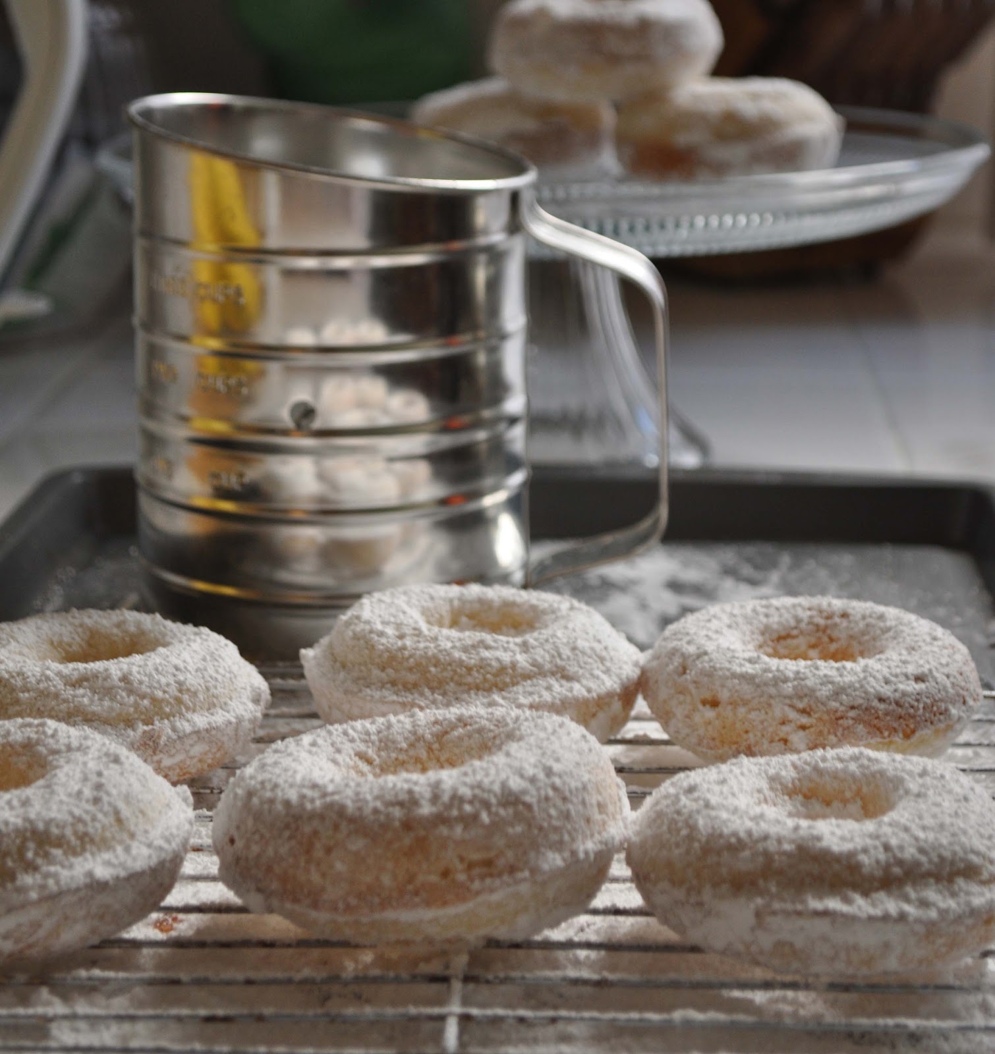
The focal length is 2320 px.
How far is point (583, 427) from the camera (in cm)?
88.6
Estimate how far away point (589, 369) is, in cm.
88.7
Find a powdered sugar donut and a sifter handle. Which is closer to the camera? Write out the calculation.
Powdered sugar donut: at (425, 827), depth ≈ 45.0 cm
Sifter handle: at (657, 304), depth ≈ 59.8 cm
Comparison: 45.0 < 59.8
Closer to the camera: powdered sugar donut
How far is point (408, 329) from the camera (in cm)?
57.9
